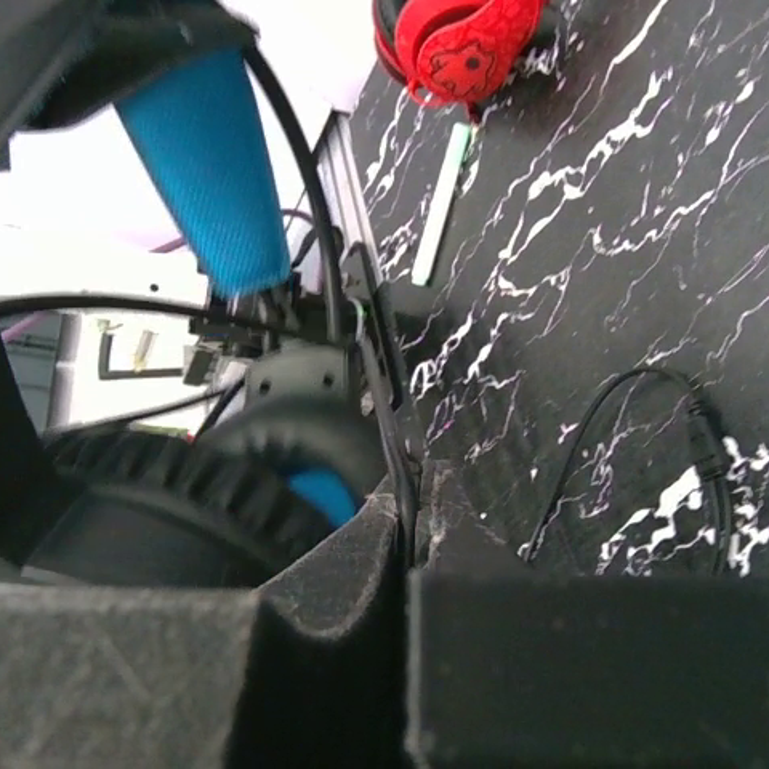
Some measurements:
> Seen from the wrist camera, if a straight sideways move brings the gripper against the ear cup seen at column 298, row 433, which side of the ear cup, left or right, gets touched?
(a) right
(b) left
a
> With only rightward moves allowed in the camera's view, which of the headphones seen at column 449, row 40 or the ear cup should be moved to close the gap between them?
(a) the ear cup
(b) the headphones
a
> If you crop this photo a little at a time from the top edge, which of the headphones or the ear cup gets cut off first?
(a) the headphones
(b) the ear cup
a
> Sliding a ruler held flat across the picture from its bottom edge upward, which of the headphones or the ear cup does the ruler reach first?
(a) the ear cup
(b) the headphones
a
